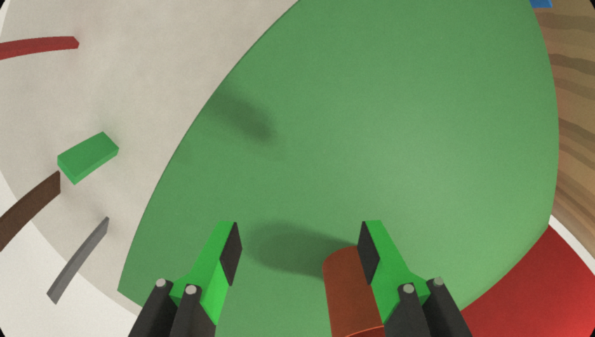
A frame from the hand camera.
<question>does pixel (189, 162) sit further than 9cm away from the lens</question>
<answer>Yes.</answer>
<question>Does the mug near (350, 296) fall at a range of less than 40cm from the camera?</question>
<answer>Yes.</answer>
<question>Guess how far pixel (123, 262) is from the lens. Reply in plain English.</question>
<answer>Somewhere near 161.7cm.</answer>
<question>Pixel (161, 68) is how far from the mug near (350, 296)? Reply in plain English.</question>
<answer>It comes to 126.3cm.</answer>
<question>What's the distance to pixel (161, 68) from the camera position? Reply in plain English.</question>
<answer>89.0cm from the camera.</answer>
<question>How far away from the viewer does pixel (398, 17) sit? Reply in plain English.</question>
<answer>Its depth is about 12.5cm.</answer>
